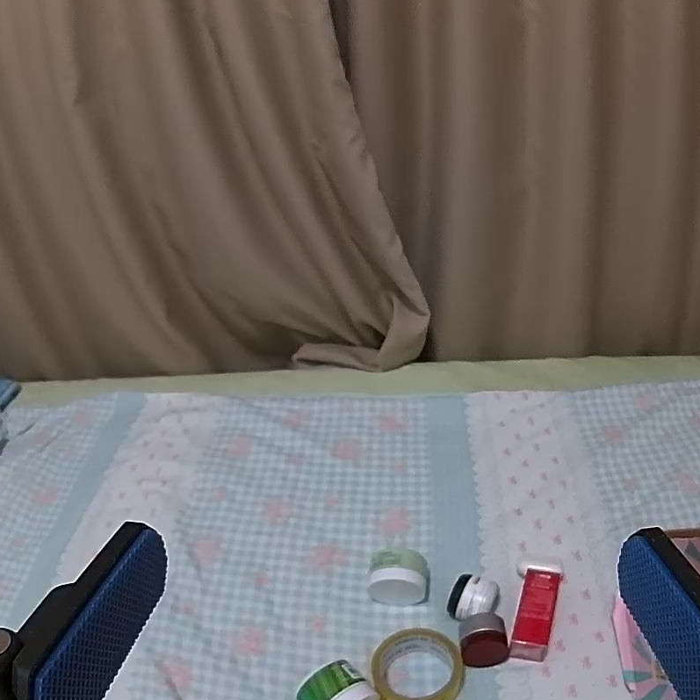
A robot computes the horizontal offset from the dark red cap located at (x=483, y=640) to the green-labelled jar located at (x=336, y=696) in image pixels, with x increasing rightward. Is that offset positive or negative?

negative

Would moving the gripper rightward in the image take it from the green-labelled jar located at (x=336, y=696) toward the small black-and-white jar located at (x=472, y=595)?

yes

